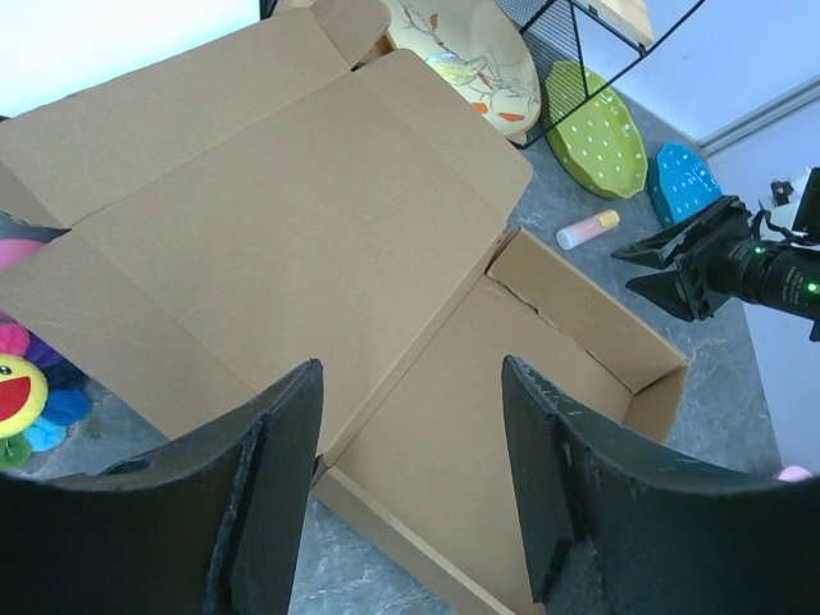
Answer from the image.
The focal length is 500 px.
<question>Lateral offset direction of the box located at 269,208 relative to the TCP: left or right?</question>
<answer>The box located at 269,208? left.</answer>
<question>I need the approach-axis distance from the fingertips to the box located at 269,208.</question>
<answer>0.174 metres or so.</answer>
